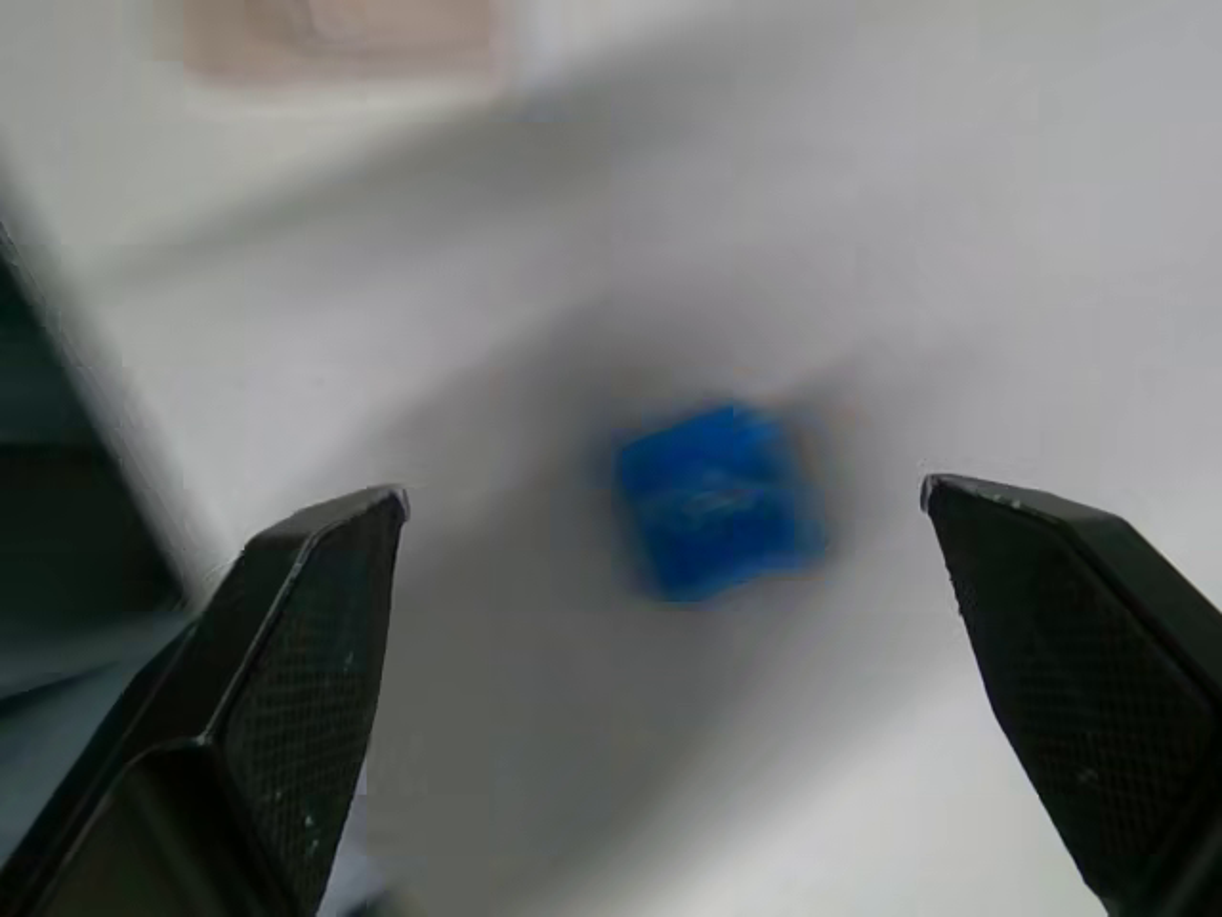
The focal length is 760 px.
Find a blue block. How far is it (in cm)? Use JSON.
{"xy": [715, 488], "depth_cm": 14.0}
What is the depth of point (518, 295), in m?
0.148
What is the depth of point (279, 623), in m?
0.065
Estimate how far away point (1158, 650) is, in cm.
6.1
